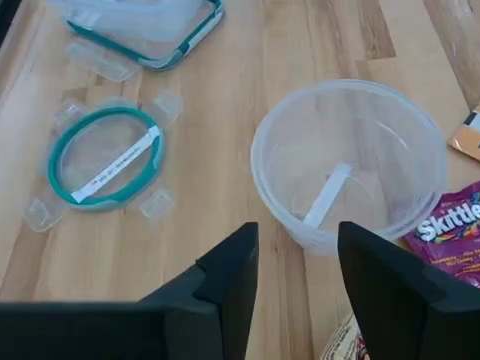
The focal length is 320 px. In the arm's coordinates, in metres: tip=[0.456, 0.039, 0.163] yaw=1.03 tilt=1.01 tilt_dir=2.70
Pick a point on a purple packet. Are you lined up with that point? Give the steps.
Purple packet: at (462, 240)
Spot straight below the gripper: (319, 335)
Offset right in the picture ≈ 0.109 m
Offset up in the picture ≈ 0.057 m
Picture right, in the arm's axes = (cos(yaw), sin(yaw)) = (cos(1.03), sin(1.03)) = (0.515, 0.857)
Picture up, in the arm's axes = (-sin(yaw), cos(yaw)) = (-0.857, 0.515)
Move = offset right × picture right + offset up × picture up = 0.109 × (0.515, 0.857) + 0.057 × (-0.857, 0.515) = (0.007, 0.123) m
Target = tip + move = (0.456, 0.039) + (0.007, 0.123) = (0.463, 0.162) m
Distance to move = √(0.007² + 0.123²) = 0.123 m
Lined up (within 0.02 m)? 0.123 ≥ 0.02, so no
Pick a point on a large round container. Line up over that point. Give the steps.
Large round container: at (328, 170)
Spot straight below the gripper: (319, 335)
Offset right in the picture ≈ 0.020 m
Offset up in the picture ≈ 0.119 m
Picture right, in the arm's axes = (cos(yaw), sin(yaw)) = (cos(1.03), sin(1.03)) = (0.515, 0.857)
Picture up, in the arm's axes = (-sin(yaw), cos(yaw)) = (-0.857, 0.515)
Move = offset right × picture right + offset up × picture up = 0.020 × (0.515, 0.857) + 0.119 × (-0.857, 0.515) = (-0.092, 0.078) m
Target = tip + move = (0.456, 0.039) + (-0.092, 0.078) = (0.364, 0.117) m
Distance to move = √((-0.092)² + 0.078²) = 0.121 m
Lined up already (within 0.02 m)? 0.121 ≥ 0.02, so no
